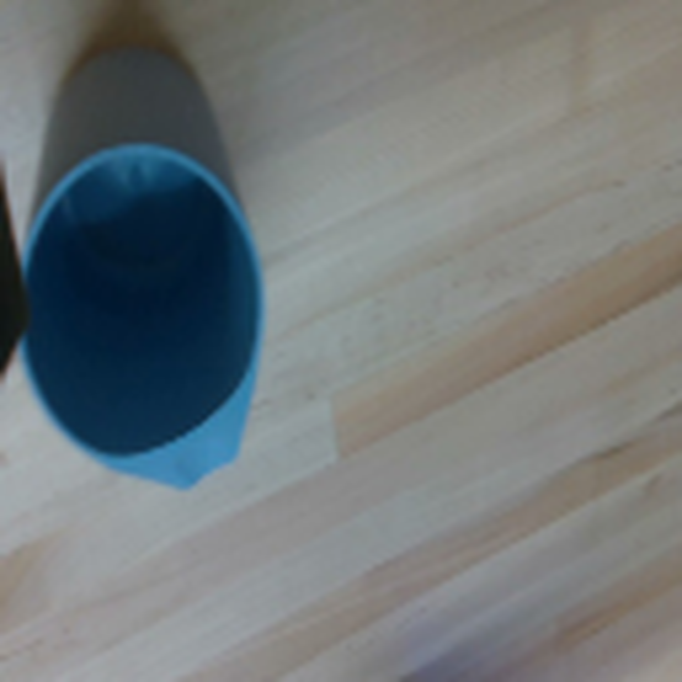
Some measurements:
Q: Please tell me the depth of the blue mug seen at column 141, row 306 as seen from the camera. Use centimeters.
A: approximately 29.8 centimeters
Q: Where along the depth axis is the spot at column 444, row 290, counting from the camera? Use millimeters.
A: approximately 366 millimeters
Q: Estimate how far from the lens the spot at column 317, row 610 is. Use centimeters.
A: approximately 42.3 centimeters
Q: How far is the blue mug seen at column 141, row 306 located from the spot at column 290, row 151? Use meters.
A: approximately 0.087 meters
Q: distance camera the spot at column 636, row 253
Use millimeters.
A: approximately 404 millimeters
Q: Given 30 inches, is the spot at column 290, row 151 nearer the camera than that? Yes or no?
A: yes
